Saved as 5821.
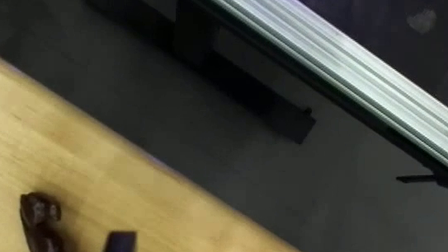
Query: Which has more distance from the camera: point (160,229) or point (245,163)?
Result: point (245,163)
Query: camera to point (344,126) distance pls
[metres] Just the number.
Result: 1.32
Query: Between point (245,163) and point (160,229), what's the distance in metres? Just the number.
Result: 0.98
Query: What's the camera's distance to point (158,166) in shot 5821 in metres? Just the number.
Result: 0.31
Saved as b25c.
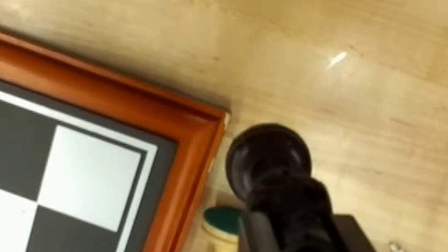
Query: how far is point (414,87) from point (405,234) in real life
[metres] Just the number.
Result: 0.07
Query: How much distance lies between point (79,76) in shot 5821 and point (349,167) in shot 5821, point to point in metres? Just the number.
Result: 0.60
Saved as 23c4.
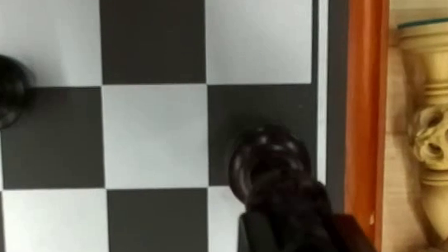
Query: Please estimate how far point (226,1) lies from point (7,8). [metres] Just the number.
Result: 0.08
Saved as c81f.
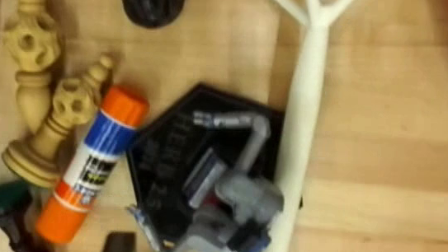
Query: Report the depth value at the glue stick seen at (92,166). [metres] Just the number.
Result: 0.27
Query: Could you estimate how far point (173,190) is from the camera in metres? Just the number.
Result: 0.29
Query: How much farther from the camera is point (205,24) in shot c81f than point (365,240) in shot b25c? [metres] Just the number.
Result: 0.13
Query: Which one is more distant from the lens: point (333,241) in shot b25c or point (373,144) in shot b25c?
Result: point (373,144) in shot b25c
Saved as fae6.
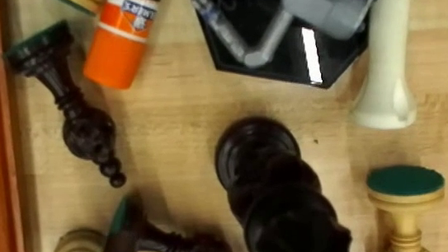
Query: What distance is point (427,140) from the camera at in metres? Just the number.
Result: 0.26
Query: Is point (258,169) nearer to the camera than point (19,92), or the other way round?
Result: point (258,169)
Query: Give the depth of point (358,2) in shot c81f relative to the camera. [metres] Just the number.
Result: 0.29
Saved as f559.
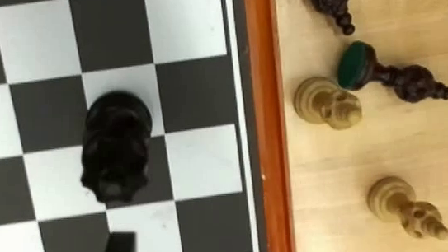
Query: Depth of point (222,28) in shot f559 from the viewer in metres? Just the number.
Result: 0.33
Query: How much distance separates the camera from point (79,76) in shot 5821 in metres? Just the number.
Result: 1.27
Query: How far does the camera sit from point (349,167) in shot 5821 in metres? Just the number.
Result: 1.31
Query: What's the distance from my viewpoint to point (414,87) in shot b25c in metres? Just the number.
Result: 0.28
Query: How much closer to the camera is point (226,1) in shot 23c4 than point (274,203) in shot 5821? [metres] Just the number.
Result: 1.05
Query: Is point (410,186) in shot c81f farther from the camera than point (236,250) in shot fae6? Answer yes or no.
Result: yes
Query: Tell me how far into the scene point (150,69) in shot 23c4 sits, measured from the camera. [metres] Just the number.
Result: 0.23
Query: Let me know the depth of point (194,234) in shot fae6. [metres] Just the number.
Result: 0.26
